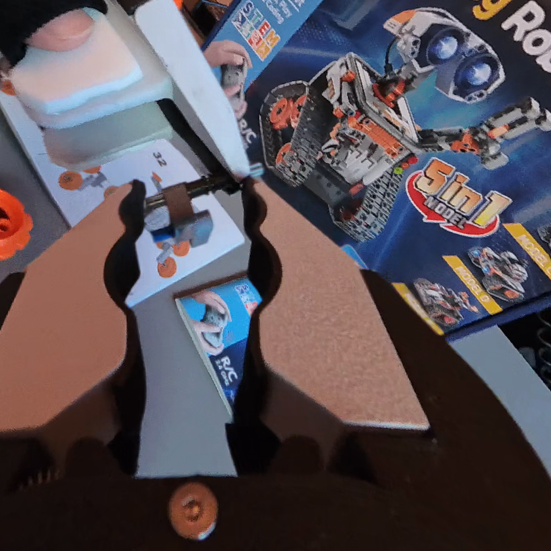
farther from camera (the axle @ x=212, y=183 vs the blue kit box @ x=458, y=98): blue kit box
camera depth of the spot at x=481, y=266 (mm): 316
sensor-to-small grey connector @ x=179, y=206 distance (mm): 135
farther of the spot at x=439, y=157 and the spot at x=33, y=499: spot at x=439, y=157
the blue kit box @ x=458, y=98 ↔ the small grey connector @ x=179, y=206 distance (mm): 230
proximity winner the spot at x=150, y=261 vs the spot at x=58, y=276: spot at x=58, y=276
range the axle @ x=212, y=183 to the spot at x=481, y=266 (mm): 234
